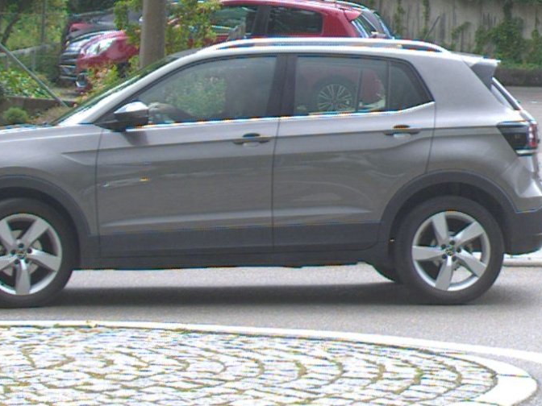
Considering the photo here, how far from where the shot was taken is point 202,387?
38.4 feet

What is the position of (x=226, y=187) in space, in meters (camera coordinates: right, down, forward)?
(-0.26, -0.09, 16.24)

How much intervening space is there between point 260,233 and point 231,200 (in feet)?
0.88

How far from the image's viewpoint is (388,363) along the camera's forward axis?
12.7 m

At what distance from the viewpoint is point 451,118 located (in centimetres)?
1643

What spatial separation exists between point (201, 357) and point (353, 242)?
349 centimetres

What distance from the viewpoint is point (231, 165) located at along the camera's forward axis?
641 inches

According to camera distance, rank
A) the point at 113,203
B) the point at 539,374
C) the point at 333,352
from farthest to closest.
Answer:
1. the point at 113,203
2. the point at 333,352
3. the point at 539,374

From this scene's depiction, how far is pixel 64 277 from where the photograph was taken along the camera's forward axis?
53.0 feet

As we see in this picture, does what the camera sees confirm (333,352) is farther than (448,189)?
No

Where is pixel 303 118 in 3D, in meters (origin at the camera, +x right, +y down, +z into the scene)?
(0.20, -0.50, 16.54)

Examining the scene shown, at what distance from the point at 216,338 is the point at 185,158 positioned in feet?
7.60

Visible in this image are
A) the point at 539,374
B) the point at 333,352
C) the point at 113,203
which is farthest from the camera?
the point at 113,203

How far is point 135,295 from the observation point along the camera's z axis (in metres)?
17.3

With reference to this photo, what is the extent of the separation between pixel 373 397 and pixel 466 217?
4983 mm

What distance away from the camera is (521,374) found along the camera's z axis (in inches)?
495

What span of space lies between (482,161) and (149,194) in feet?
6.50

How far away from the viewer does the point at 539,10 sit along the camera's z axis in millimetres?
50077

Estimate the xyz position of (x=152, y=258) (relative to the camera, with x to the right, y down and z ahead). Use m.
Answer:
(-0.69, 0.33, 16.34)

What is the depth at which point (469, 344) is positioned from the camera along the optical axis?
14355 millimetres

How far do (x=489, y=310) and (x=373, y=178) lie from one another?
3.39ft

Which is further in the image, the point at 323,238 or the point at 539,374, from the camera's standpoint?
the point at 323,238
